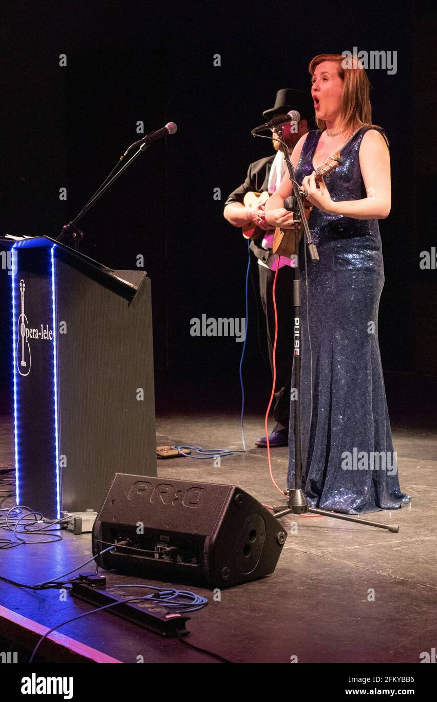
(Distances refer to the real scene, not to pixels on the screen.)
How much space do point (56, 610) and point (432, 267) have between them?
23.2 feet

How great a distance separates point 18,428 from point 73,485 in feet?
1.40

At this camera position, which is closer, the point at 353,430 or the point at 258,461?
the point at 353,430

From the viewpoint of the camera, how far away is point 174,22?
8105 mm

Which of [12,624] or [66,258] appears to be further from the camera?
[66,258]

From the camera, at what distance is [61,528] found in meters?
3.63

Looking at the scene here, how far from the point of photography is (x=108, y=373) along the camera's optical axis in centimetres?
380

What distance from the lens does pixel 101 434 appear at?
376 centimetres

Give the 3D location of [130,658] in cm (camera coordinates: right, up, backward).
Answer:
(-23, -78, -225)

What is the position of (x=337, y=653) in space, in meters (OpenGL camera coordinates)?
(0.31, -0.78, -2.29)

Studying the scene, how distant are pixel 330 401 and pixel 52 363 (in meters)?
1.24

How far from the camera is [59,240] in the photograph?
12.8ft

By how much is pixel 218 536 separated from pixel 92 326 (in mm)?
1311

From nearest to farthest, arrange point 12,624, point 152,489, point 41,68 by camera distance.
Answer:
point 12,624, point 152,489, point 41,68

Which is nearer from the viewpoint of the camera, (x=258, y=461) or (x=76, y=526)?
(x=76, y=526)

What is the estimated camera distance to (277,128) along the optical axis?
3632mm

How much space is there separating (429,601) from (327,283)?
5.42ft

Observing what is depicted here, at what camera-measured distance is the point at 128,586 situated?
288cm

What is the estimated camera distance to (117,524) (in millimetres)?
3026

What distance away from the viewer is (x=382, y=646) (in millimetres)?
2337

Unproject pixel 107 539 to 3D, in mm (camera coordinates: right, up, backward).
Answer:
(-387, -655, -3063)

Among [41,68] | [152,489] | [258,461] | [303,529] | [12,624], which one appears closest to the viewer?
[12,624]

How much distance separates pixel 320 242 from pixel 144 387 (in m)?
1.02
